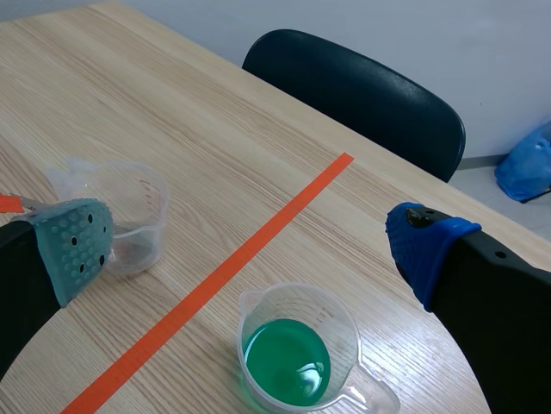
Question: The spot at (217, 71) or the spot at (95, 227), which one's closer?
Answer: spot at (95, 227)

Question: The spot at (480, 109) or the spot at (225, 316), which one's closer?
Answer: spot at (225, 316)

Question: The spot at (466, 28) or the spot at (166, 151), which one's closer?
Answer: spot at (166, 151)

Question: Tell me the distance from the camera to the spot at (484, 263). (Unit: inches) Leave out the unit.
Answer: 3.0

Question: What's the length of the vector from the spot at (225, 316) to the spot at (95, 227), in inches? Leave out the unit.
Answer: 10.1

Question: For the log: distance between the spot at (466, 28) and the spot at (480, 109), in inches? Leave out the unit.
Answer: 17.2

